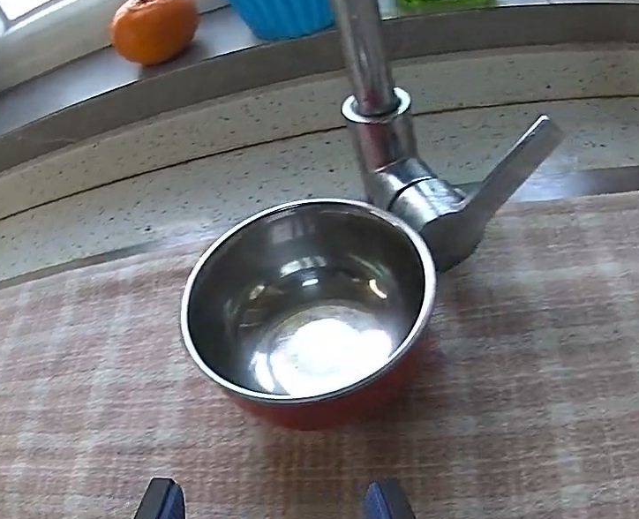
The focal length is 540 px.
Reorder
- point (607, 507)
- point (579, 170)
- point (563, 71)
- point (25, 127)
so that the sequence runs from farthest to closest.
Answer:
point (25, 127) → point (563, 71) → point (579, 170) → point (607, 507)

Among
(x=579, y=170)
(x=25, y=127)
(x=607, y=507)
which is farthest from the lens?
(x=25, y=127)

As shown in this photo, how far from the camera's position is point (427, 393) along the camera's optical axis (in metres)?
0.250

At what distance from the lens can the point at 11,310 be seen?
14.26 inches

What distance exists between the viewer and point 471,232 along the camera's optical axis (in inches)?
10.69

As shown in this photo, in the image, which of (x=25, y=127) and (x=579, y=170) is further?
(x=25, y=127)

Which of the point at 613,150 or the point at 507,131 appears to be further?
the point at 507,131

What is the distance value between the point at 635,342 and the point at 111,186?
0.442 m

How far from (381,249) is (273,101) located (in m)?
0.225

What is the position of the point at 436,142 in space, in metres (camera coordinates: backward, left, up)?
(-0.418, -0.092, 0.093)

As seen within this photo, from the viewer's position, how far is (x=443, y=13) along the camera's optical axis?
0.389m

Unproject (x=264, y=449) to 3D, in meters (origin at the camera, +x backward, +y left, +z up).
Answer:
(-0.248, 0.026, -0.090)

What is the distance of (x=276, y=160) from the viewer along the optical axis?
44.6 centimetres

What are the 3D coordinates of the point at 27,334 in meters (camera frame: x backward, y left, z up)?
(-0.340, 0.203, -0.047)

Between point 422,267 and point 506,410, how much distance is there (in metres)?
0.078

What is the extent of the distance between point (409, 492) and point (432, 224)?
125 mm

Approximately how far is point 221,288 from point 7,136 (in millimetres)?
341

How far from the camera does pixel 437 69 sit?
41.3 cm

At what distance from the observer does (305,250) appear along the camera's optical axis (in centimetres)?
27.4

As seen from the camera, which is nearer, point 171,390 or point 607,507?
point 607,507

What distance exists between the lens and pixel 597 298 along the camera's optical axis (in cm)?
26.1

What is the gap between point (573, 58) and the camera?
1.294ft

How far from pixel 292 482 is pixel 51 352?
18.9cm
